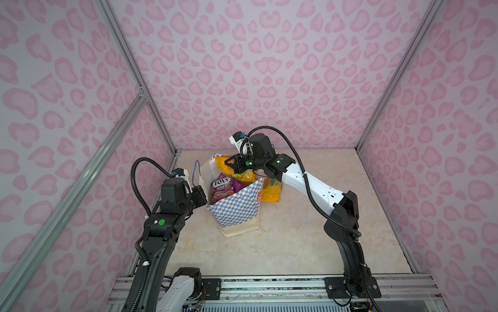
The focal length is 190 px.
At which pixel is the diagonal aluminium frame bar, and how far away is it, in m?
(62, 212), 0.530 m
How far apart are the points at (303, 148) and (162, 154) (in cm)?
86.8
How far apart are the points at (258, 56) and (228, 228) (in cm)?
75.1
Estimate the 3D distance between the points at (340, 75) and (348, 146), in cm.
50.5
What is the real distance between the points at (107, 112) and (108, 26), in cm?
31.8
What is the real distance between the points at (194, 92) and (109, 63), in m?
0.343
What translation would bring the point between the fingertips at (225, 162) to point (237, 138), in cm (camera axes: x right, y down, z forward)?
5.7, -8.6, -7.8
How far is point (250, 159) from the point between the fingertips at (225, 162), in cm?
13.7
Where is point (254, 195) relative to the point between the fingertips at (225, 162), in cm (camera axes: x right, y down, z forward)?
12.0, 12.9, -2.1
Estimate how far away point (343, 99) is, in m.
1.015
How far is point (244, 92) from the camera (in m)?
0.976
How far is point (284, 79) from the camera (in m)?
0.938
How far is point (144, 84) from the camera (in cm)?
90.8
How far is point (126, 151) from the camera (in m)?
0.843
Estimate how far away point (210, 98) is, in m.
1.001
